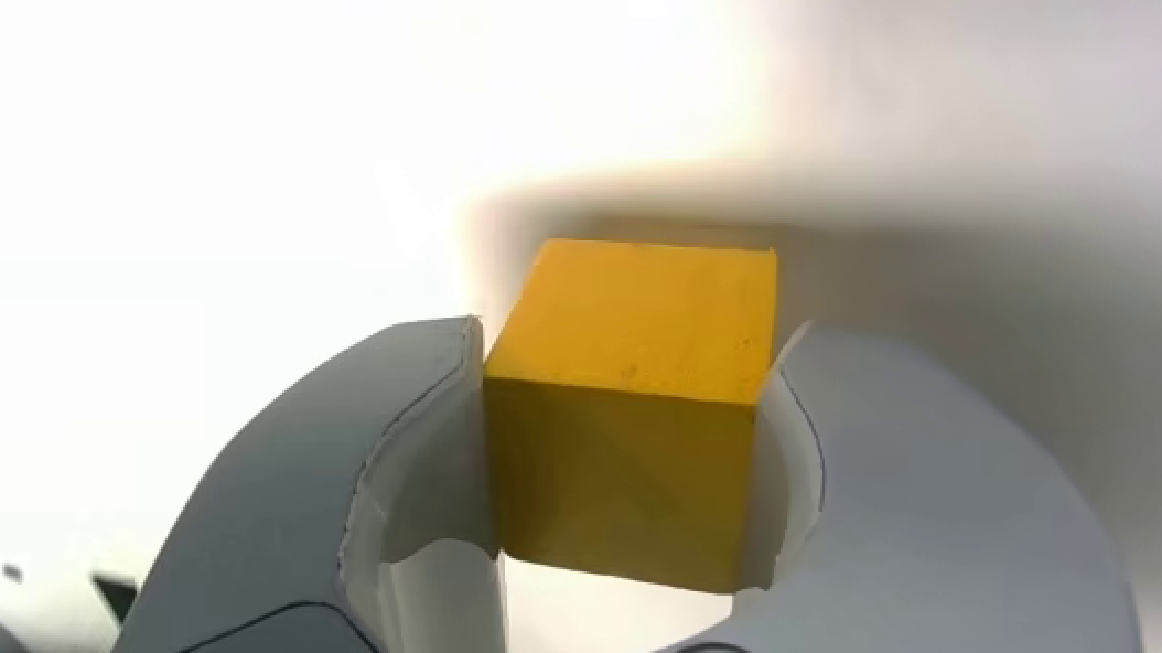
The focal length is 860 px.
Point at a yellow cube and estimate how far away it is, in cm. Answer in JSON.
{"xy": [631, 462], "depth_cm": 11.1}
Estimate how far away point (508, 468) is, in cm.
11.6
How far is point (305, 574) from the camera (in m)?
0.078
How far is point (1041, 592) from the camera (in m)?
0.065
